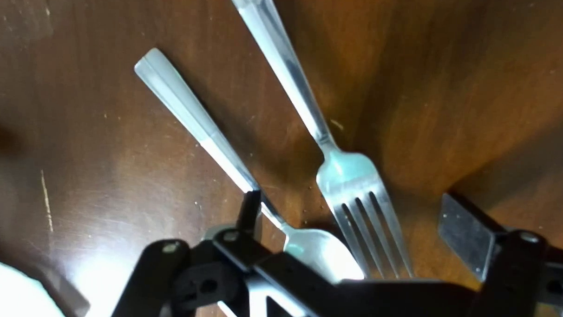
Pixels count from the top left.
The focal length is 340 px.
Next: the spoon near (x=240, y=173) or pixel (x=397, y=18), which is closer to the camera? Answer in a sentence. Of the spoon near (x=240, y=173) and pixel (x=397, y=18), the camera is closer to pixel (x=397, y=18).
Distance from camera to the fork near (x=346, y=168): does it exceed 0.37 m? nope
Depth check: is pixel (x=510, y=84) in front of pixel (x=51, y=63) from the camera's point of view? yep
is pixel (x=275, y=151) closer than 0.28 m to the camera yep
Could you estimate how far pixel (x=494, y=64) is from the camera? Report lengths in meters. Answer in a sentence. The camera sees pixel (x=494, y=64) at a depth of 0.137 m.
